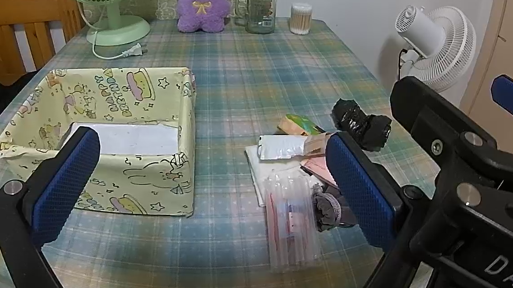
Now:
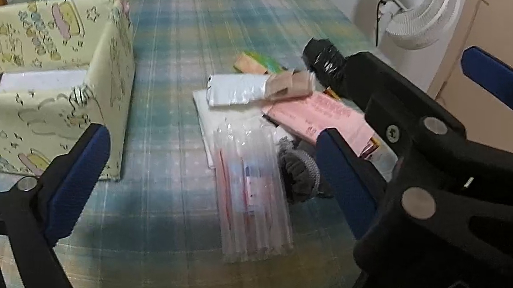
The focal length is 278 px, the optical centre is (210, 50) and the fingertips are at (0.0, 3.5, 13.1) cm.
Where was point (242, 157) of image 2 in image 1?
[286, 198]
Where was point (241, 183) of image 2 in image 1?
[285, 217]
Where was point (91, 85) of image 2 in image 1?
[186, 152]
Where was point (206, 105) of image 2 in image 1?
[257, 159]
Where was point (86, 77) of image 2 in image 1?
[180, 145]
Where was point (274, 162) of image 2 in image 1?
[309, 201]
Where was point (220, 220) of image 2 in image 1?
[269, 243]
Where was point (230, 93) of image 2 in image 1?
[277, 151]
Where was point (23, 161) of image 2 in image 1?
[112, 202]
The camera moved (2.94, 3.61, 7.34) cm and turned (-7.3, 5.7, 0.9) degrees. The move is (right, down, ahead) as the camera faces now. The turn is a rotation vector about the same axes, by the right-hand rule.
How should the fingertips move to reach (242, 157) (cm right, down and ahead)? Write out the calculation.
Same point in image 1: (286, 198)
Lens distortion: too large to triangulate
Depth ≈ 19.2 cm
Right of the camera ≈ 2.3 cm
Down from the camera ≈ 7.8 cm
Offset = (right, down, depth) - fingertips = (2.3, 7.8, 19.2) - (0.0, 3.5, 13.1) = (2.3, 4.3, 6.1) cm
Between the fingers? no
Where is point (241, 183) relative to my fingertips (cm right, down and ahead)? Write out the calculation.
Same point in image 1: (285, 217)
Lens distortion: too large to triangulate
Depth ≈ 17.5 cm
Right of the camera ≈ 2.1 cm
Down from the camera ≈ 9.2 cm
Offset = (right, down, depth) - fingertips = (2.1, 9.2, 17.5) - (0.0, 3.5, 13.1) = (2.1, 5.7, 4.4) cm
Between the fingers? no
